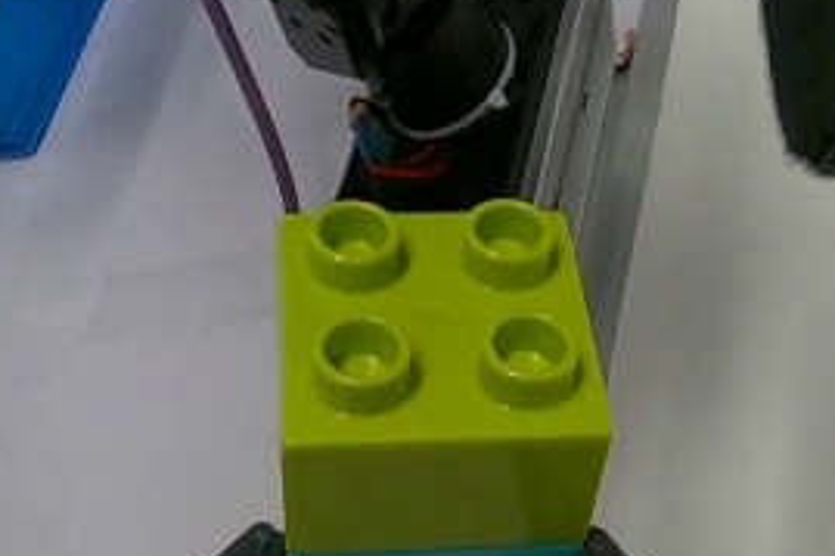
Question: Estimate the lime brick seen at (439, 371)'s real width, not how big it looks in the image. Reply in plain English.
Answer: About 31 millimeters, judging by the image.

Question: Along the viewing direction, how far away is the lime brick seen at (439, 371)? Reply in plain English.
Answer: Depth: 118 millimeters.

